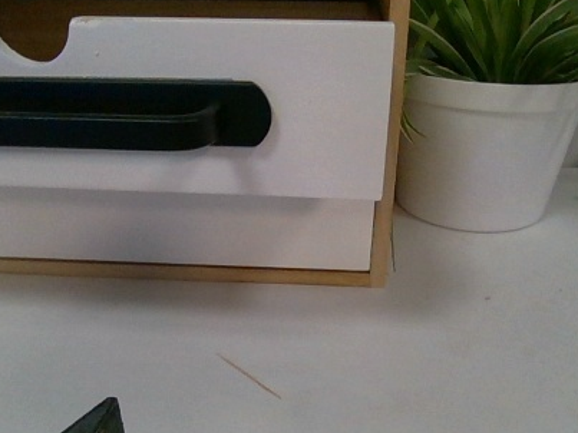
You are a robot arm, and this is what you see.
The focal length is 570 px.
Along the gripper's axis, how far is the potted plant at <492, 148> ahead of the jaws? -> That'd be 381 millimeters.
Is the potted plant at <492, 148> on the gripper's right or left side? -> Right, judging by the image.
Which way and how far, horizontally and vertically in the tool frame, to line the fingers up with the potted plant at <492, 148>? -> Move 148 millimeters right and 67 millimeters down.
